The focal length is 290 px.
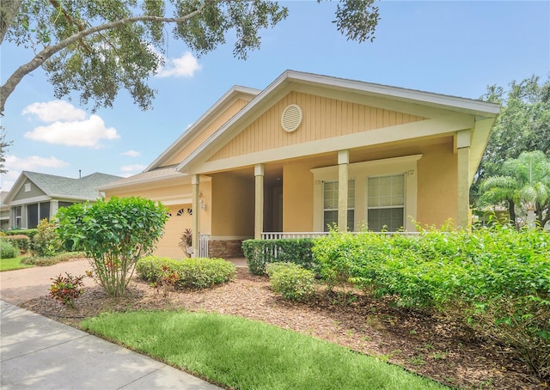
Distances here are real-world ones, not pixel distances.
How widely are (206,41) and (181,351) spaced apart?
9.01 meters

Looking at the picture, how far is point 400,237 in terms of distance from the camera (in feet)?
17.5

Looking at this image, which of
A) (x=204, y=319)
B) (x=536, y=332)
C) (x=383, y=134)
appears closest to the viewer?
(x=536, y=332)

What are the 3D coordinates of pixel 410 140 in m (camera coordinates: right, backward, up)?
(3.32, -7.16, 1.34)

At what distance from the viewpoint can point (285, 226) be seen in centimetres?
1107

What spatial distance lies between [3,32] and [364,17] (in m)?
7.66

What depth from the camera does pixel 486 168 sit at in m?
25.8

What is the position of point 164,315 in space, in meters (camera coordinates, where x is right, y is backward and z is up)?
(-1.86, -4.91, -2.03)

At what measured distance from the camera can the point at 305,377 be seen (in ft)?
9.77

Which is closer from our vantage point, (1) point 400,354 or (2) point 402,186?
(1) point 400,354

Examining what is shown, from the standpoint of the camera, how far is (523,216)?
22.6 m

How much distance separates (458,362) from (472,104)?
514 cm

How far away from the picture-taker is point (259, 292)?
6418mm

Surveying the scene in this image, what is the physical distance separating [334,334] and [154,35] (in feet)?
33.8

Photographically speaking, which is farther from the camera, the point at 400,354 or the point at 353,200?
the point at 353,200

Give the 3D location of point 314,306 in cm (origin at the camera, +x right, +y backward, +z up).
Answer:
(74, -551, -210)

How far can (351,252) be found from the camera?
5.20 m

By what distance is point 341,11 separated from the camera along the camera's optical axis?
7656 millimetres

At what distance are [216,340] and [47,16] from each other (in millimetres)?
10765

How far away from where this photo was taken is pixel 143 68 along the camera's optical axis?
1001 centimetres

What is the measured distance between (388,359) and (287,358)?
1214 mm

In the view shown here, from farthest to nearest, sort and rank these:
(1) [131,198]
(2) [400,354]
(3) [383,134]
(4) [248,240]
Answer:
1. (4) [248,240]
2. (3) [383,134]
3. (1) [131,198]
4. (2) [400,354]

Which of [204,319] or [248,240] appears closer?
[204,319]
